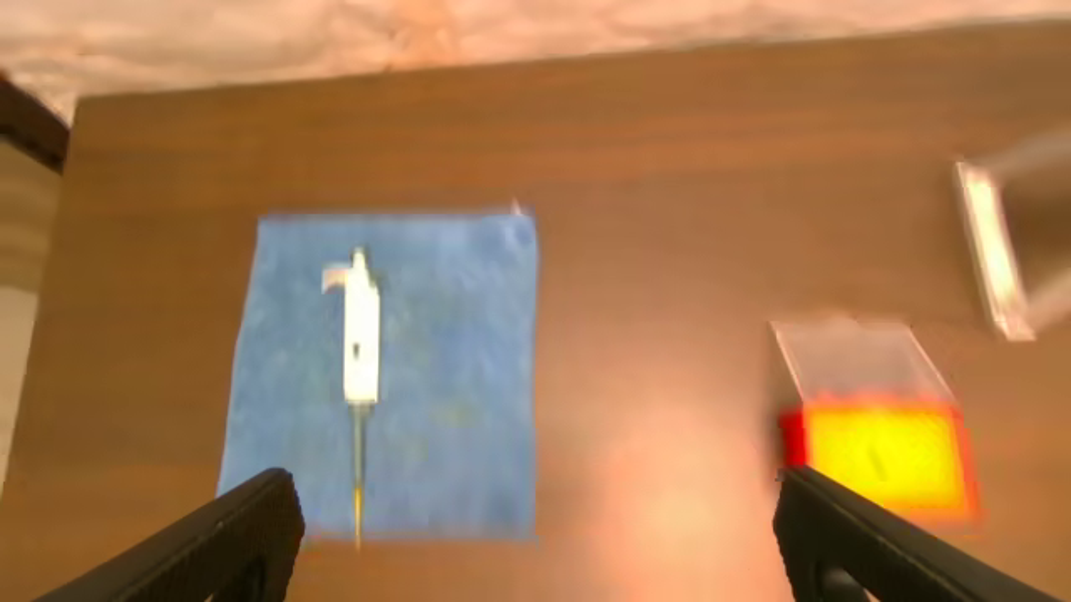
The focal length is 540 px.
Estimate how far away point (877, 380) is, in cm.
49.7
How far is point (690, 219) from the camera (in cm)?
54.9
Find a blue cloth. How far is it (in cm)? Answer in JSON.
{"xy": [452, 265], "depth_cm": 54.4}
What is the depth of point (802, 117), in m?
0.573
